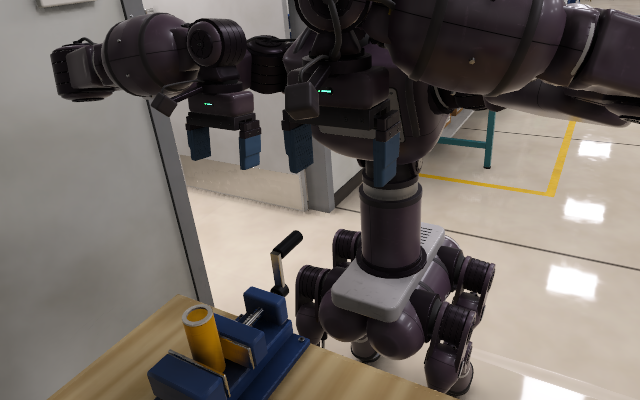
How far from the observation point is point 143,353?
2.450 ft

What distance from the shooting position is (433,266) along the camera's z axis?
4.333 ft

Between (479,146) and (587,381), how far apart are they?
1.806m

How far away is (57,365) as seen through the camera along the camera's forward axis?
141.3 cm

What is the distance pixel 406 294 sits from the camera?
1.172m

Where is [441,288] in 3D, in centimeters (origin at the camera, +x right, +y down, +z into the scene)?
(33.6, 24.4, 128.6)

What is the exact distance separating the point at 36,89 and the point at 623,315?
2185mm

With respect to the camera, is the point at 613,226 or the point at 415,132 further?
the point at 613,226

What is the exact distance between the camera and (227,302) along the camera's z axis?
2.120m

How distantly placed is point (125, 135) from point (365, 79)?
1239 mm

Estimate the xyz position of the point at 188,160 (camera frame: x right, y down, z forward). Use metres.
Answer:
(-0.883, -0.265, 3.127)

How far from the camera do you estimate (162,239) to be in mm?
1689

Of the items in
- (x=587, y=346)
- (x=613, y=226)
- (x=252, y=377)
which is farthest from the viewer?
(x=613, y=226)

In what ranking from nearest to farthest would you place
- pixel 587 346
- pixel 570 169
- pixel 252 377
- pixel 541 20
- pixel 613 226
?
pixel 541 20 < pixel 252 377 < pixel 587 346 < pixel 613 226 < pixel 570 169

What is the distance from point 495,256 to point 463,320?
1229 millimetres

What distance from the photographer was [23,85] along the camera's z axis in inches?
46.93

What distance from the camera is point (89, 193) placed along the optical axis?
1405 mm

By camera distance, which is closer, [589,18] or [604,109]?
[589,18]

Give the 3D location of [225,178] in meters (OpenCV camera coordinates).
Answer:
(-0.613, -0.139, 3.019)

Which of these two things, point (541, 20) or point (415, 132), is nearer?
point (541, 20)

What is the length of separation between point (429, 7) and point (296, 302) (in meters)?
1.098

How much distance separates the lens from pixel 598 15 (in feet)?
1.326

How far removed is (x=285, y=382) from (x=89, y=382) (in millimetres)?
300
